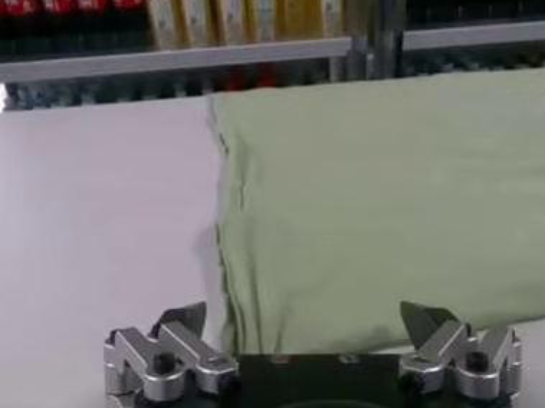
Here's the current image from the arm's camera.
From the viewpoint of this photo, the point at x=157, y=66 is 103cm away.
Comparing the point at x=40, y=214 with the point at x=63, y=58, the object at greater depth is the point at x=63, y=58.
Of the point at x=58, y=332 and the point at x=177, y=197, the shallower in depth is the point at x=58, y=332.
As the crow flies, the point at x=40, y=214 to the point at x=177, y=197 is 10cm.
